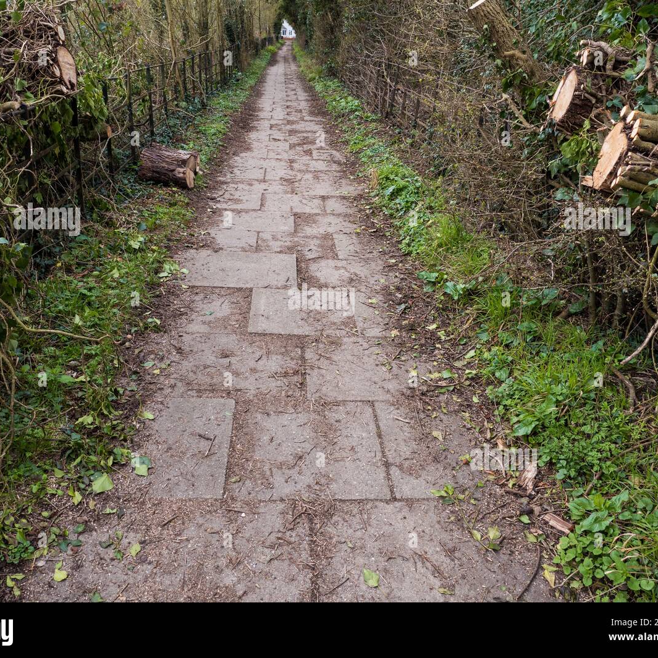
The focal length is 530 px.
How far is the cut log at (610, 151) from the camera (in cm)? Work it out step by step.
Opposite edges: (622, 121), (596, 189)
Actual span ≈ 38.2 cm
Span in the image = sqrt((622 - 596)^2 + (189 - 121)^2) = 73 px
Distance = focal length * actual span / span in the image = 530 * 38.2 / 73 = 277.3 cm
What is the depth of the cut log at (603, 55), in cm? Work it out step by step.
Opposite edges: (579, 45), (630, 59)
Actual span ≈ 32.1 cm
Span in the image = sqrt((630 - 579)^2 + (59 - 45)^2) = 53 px
Distance = focal length * actual span / span in the image = 530 * 32.1 / 53 = 321.0 cm
